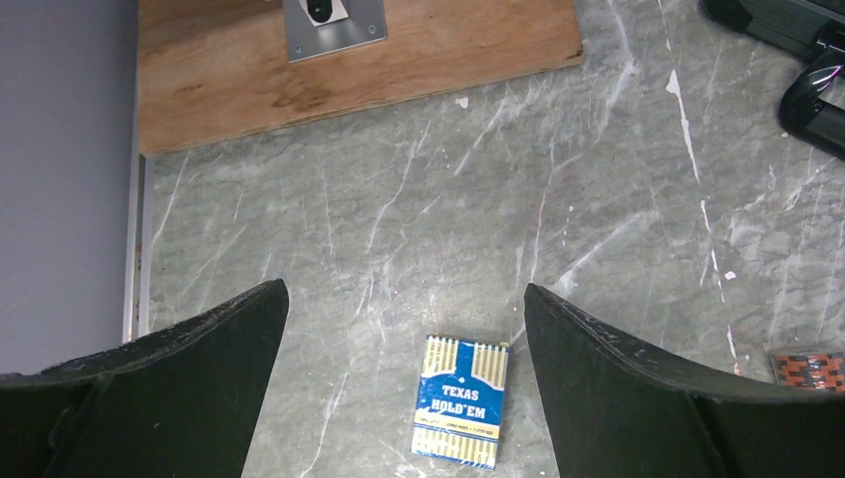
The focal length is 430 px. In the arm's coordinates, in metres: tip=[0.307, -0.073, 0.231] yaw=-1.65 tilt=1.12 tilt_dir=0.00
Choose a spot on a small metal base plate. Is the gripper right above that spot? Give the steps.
Small metal base plate: pixel (312, 40)
Where the gripper would land: (455, 321)
Gap right in the image ≈ -0.133 m
Gap up in the image ≈ 0.266 m
Image right, in the arm's axes = (cos(yaw), sin(yaw)) = (cos(-1.65), sin(-1.65)) = (-0.079, -0.997)
Image up, in the arm's axes = (-sin(yaw), cos(yaw)) = (0.997, -0.079)
Move = gap right × image right + gap up × image up = -0.133 × (-0.079, -0.997) + 0.266 × (0.997, -0.079) = (0.276, 0.112) m
Target = tip + move = (0.307, -0.073) + (0.276, 0.112) = (0.583, 0.039) m
Distance to move = √(0.276² + 0.112²) = 0.298 m
Lined up (within 0.02 m)? 0.298 ≥ 0.02, so no
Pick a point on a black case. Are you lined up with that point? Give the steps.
Black case: pixel (799, 25)
Where the gripper would land: (455, 321)
Gap right in the image ≈ 0.262 m
Gap up in the image ≈ 0.213 m
Image right, in the arm's axes = (cos(yaw), sin(yaw)) = (cos(-1.65), sin(-1.65)) = (-0.079, -0.997)
Image up, in the arm's axes = (-sin(yaw), cos(yaw)) = (0.997, -0.079)
Move = gap right × image right + gap up × image up = 0.262 × (-0.079, -0.997) + 0.213 × (0.997, -0.079) = (0.192, -0.278) m
Target = tip + move = (0.307, -0.073) + (0.192, -0.278) = (0.499, -0.351) m
Distance to move = √(0.192² + (-0.278)²) = 0.338 m
Lined up (within 0.02 m)? 0.338 ≥ 0.02, so no
